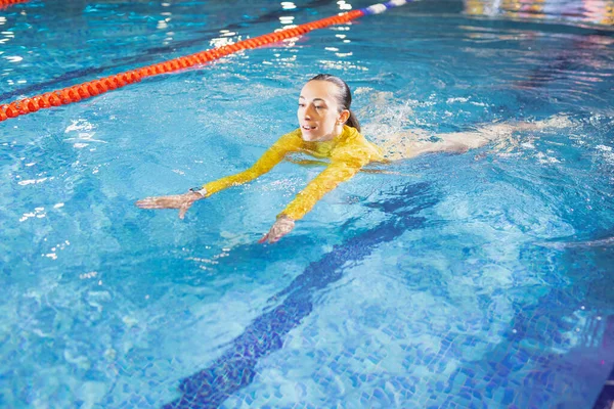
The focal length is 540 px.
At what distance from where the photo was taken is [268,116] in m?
4.62

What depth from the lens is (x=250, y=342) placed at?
2.27 meters

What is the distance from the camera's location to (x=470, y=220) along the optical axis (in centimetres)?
313

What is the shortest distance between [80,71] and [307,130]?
403 centimetres

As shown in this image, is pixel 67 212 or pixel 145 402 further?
pixel 67 212

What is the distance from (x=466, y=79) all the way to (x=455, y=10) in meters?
4.43

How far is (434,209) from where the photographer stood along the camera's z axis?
3.23 metres

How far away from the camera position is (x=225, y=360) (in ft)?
7.15

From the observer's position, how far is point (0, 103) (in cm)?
497

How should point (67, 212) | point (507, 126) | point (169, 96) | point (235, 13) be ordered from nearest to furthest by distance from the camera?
point (67, 212) < point (507, 126) < point (169, 96) < point (235, 13)

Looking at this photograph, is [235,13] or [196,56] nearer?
[196,56]

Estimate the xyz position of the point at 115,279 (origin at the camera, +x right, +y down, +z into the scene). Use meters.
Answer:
(-0.93, 0.36, 2.59)

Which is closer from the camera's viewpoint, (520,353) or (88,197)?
(520,353)

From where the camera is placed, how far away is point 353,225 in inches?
120

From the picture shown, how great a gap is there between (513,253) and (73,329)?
7.07 ft

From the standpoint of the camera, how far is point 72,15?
8445 millimetres

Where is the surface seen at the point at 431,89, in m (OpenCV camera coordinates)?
(1.23, -1.14, 5.30)

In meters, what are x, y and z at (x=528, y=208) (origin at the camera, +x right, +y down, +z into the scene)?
(1.33, 0.02, 3.21)

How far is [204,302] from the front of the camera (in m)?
2.47

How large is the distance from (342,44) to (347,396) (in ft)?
19.0

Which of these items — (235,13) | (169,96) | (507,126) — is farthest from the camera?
(235,13)

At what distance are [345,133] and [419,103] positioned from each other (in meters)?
1.97

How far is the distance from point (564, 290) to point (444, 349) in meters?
0.74
